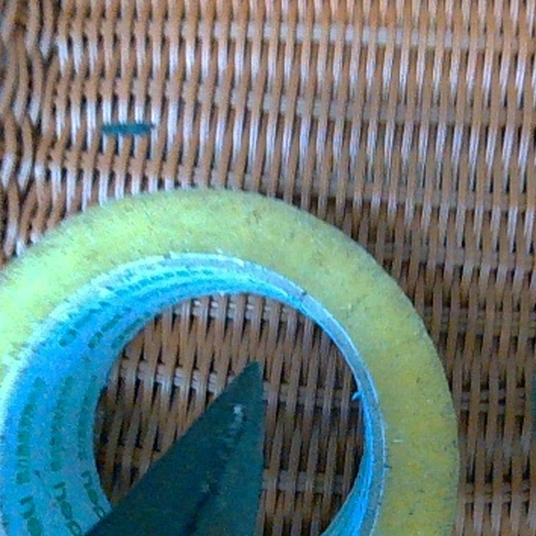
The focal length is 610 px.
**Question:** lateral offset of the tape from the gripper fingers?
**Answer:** left by 2.9 in

